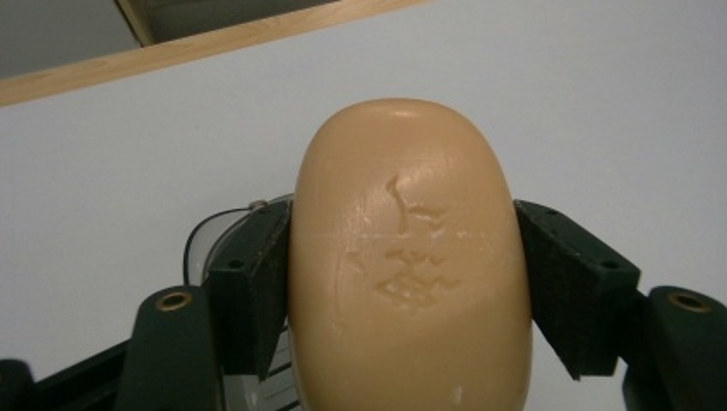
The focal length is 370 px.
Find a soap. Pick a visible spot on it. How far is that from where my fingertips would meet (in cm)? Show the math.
Where the fingertips would meet: pixel (395, 230), depth ≈ 11.4 cm
Soap: pixel (410, 303), depth ≈ 7.4 cm
Forward = object depth - fingertip depth = 7.4 - 11.4 = -4.0 cm
Right of the fingertips ≈ 0.0 cm
Down from the fingertips ≈ 1.2 cm
Total distance = sqrt(forward^2 + right^2 + down^2) = sqrt((-4.0)^2 + 0.0^2 + 1.2^2) = 4.2 cm
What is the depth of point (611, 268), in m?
0.069
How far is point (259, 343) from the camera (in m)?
0.071
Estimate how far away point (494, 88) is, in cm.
32.2
